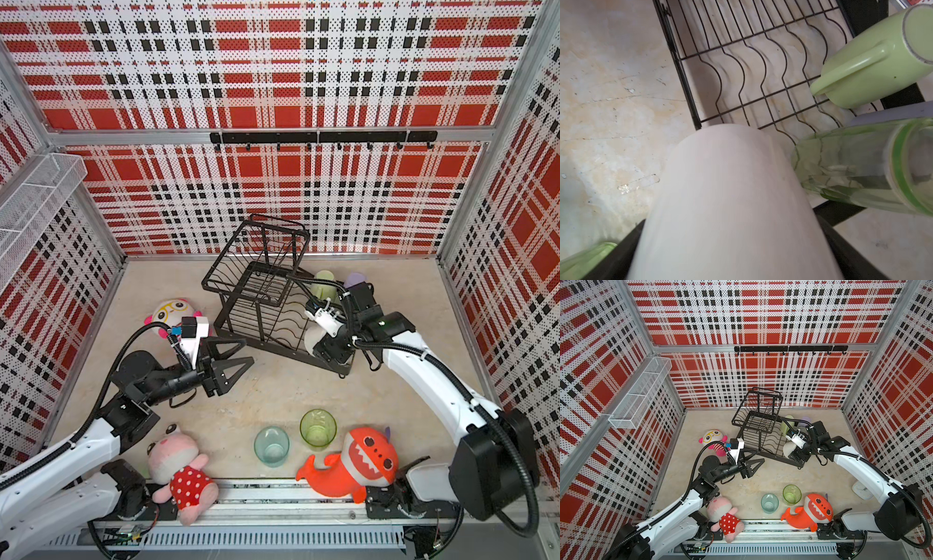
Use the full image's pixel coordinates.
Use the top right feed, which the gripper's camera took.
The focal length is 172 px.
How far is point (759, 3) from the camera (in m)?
0.277
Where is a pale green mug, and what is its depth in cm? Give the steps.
Pixel: (880, 64)
Opposite edges: (865, 30), (901, 90)
Span in the image = √((901 - 865)² + (90 - 30)²) = 70 px
Actual span ≈ 7.6 cm
Depth = focal length · actual span / span in the image = 172 · 7.6 / 70 = 18.7 cm
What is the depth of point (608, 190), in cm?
24.3
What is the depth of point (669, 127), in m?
0.260
